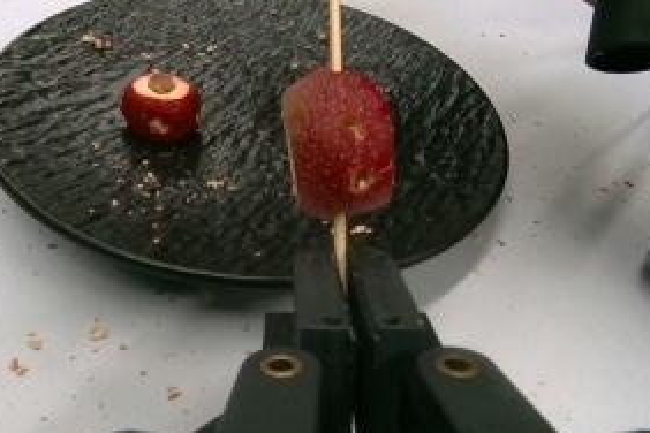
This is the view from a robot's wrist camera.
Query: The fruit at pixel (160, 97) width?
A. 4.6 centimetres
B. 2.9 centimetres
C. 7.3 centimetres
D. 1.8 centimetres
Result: B.
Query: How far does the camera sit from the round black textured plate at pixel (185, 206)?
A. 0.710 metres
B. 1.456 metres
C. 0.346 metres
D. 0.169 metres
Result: D.
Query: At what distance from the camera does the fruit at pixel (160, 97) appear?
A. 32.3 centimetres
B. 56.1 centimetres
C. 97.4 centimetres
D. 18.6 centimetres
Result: D.
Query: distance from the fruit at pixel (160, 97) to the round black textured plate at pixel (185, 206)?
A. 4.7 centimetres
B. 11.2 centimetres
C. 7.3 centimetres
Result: A.
